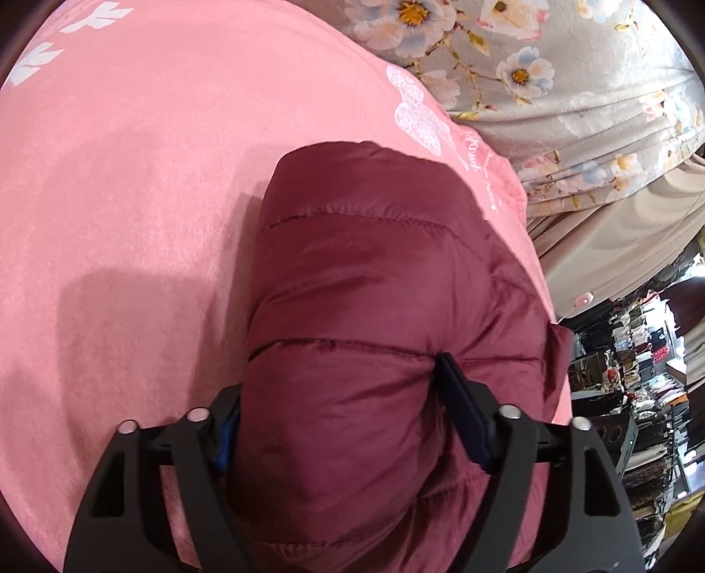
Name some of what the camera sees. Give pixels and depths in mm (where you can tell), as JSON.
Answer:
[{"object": "maroon quilted jacket", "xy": [375, 309], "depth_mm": 88}, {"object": "pink fleece blanket", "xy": [146, 199], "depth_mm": 109}, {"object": "grey floral sheet", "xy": [573, 79]}]

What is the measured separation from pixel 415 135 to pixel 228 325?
408mm

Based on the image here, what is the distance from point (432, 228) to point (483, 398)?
0.235ft

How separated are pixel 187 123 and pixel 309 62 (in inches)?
9.56

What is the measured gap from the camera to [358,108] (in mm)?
303

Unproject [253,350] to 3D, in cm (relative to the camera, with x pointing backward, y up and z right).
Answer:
(-8.5, -2.1, -3.3)

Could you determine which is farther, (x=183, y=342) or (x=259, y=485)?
(x=183, y=342)

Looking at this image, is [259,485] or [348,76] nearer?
[259,485]

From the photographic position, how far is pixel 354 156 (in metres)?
0.118

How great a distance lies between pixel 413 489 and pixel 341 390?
0.054m

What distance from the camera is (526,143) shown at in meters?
0.587

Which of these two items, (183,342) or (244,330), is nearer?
(183,342)

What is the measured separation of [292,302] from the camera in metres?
0.088

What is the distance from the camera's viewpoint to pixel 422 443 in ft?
0.296

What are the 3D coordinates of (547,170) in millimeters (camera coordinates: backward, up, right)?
(-651, 374, 631)

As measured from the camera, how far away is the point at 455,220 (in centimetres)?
12.3

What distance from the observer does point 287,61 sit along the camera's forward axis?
25.4 centimetres

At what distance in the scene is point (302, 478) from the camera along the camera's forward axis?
0.062 meters
